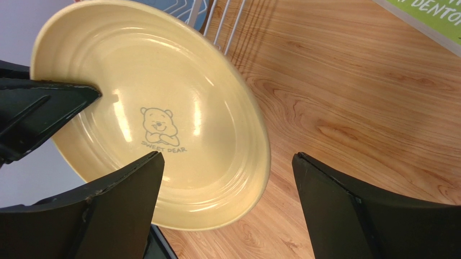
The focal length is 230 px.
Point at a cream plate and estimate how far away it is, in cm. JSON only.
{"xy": [177, 108], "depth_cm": 18.4}
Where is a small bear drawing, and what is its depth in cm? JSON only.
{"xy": [160, 128], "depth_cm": 20.1}
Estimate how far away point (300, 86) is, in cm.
30.8
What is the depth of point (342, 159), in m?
0.267
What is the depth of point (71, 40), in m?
0.164
